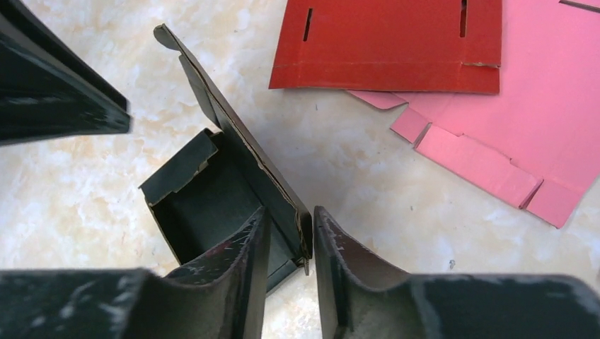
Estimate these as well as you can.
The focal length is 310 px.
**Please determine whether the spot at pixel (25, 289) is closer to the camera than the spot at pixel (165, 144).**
yes

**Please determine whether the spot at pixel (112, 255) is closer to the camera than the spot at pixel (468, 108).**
no

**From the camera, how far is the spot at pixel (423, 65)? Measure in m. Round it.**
approximately 0.23 m

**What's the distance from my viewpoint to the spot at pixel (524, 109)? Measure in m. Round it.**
approximately 0.21 m

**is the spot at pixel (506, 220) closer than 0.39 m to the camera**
yes

